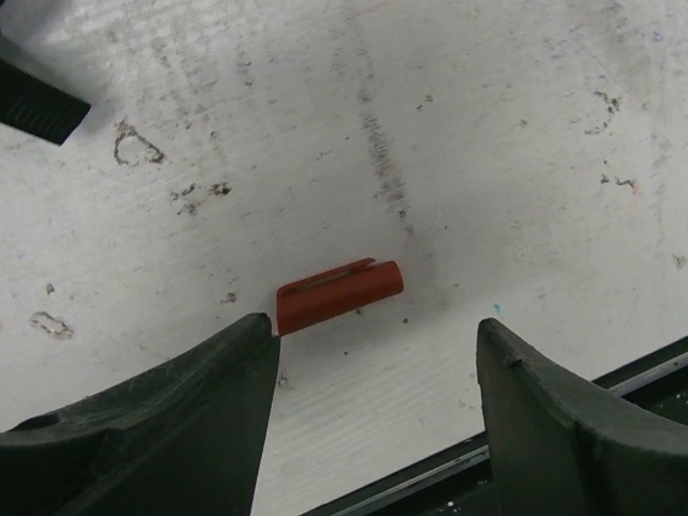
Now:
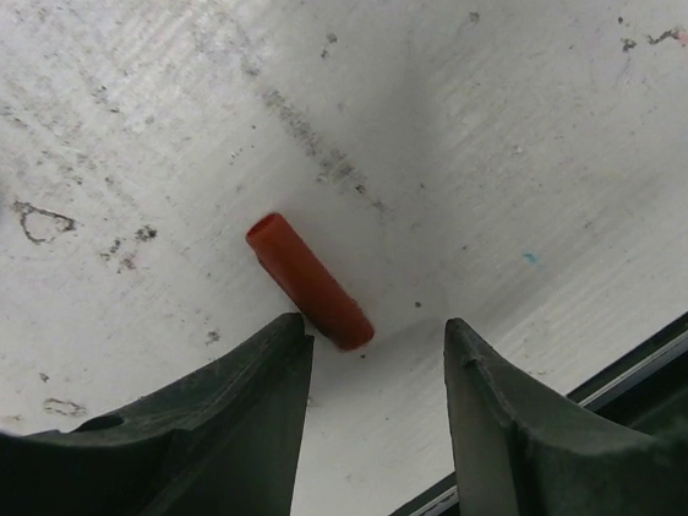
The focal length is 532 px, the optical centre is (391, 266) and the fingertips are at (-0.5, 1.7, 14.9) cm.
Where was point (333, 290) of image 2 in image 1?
[350, 287]
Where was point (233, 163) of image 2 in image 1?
[318, 159]
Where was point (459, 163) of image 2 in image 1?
[476, 220]
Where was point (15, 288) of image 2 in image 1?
[74, 195]
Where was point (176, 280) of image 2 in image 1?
[225, 237]
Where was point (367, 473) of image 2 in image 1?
[303, 466]
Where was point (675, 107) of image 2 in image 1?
[618, 231]
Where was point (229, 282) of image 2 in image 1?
[268, 254]
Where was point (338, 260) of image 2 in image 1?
[362, 264]
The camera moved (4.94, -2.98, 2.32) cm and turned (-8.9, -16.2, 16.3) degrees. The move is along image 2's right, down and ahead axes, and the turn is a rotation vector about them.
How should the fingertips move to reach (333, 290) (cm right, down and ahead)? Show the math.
Match in image 1: (350, 287)
Lens distortion: small
Without the rotation = (350, 287) rotated by (8.9, 16.2, -16.3) degrees = (496, 193)
Shift in x = 496 - 333 = 163 px
Pixels from centre = 496 - 391 = 105 px
Depth = (focal length × move right - pixels from centre × move ahead) / shift = (532 × 4.94 - 105 × 2.32) / 163 = (2628.08 - 243.6) / 163 = 2384.48 / 163 = 14.6 cm
Right of the camera = (x - centre x) × depth / focal length = (333 - 391) × 14.6 / 532 = -1.6 cm
Down from the camera = (y - centre y) × depth / focal length = (290 - 266) × 14.6 / 532 = 0.7 cm
Offset = (right, down, depth) - fingertips = (-1.6, 0.7, 14.6) - (-0.5, 1.7, 14.9) = (-1.1, -1.0, -0.3) cm
Would closing now pinch that exact spot? maybe
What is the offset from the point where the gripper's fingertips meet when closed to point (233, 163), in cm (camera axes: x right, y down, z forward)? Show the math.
Match in image 1: (318, 159)
Lens distortion: small
Without the rotation = (318, 159) rotated by (8.9, 16.2, -16.3) degrees = (427, 76)
Shift in x = 427 - 233 = 194 px
Pixels from centre = 427 - 391 = 36 px
Depth = (focal length × move right - pixels from centre × move ahead) / shift = (532 × 4.94 - 36 × 2.32) / 194 = (2628.08 - 83.52) / 194 = 2544.56 / 194 = 13.1 cm
Right of the camera = (x - centre x) × depth / focal length = (233 - 391) × 13.1 / 532 = -3.9 cm
Down from the camera = (y - centre y) × depth / focal length = (163 - 266) × 13.1 / 532 = -2.5 cm
Offset = (right, down, depth) - fingertips = (-3.9, -2.5, 13.1) - (-0.5, 1.7, 14.9) = (-3.4, -4.2, -1.8) cm
Would closing now pinch that exact spot? no
